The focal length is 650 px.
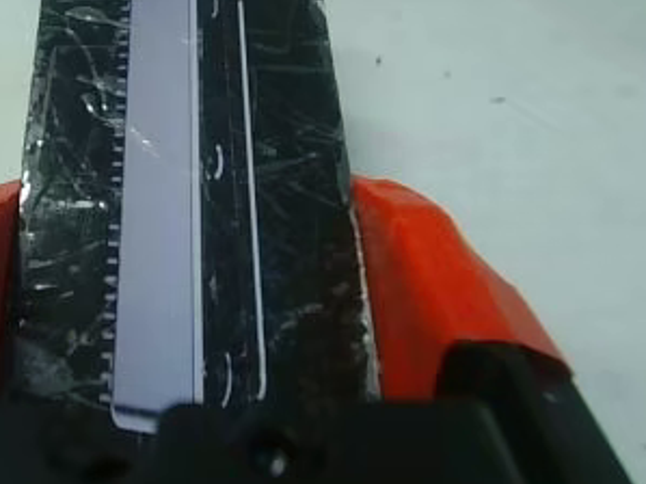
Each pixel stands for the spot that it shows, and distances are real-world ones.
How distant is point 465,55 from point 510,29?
0.02 metres

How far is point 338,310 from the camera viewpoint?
0.11 meters

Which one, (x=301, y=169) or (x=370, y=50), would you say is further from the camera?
(x=370, y=50)

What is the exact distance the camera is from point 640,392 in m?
0.14

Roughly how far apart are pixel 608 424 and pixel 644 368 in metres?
0.02

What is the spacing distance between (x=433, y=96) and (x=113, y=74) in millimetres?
91

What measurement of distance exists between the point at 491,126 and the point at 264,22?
7.1cm

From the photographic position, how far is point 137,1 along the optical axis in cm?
13.5

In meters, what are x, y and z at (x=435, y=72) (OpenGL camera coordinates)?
(0.030, 0.046, -0.189)

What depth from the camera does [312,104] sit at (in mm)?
130

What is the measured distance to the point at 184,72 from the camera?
0.13 m

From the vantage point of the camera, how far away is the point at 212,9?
5.40 inches

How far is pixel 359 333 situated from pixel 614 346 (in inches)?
2.52

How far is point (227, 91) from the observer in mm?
127

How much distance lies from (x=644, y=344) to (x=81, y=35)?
0.13 metres

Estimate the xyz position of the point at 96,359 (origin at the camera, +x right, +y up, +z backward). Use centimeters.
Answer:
(-3.5, -1.9, -9.8)

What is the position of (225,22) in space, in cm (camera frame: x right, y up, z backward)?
(-2.0, 4.6, -13.6)

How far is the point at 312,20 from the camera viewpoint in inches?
5.51

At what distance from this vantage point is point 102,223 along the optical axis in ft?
0.36

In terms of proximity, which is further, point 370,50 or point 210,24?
point 370,50
